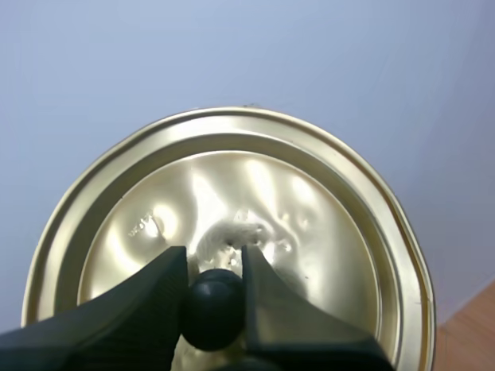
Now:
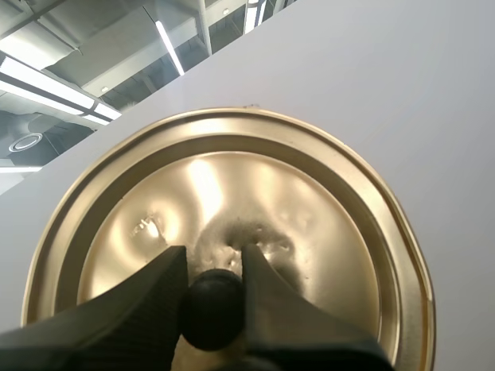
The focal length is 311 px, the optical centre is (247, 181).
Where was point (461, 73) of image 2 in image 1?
out of view
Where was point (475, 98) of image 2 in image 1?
out of view
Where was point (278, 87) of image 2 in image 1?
out of view
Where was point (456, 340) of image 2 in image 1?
hidden
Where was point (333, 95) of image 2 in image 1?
out of view
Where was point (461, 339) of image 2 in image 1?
hidden
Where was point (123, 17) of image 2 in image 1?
out of view
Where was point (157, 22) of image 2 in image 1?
out of view
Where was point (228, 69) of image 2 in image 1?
out of view
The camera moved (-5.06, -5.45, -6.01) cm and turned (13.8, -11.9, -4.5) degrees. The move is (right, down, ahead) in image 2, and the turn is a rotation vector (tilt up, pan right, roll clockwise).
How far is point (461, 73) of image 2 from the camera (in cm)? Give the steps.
Same point in image 1: out of view, so can't triangulate
Depth by eye ≈ 34.1 cm
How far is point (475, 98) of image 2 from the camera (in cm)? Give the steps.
Same point in image 1: out of view, so can't triangulate
Depth by eye ≈ 33.0 cm
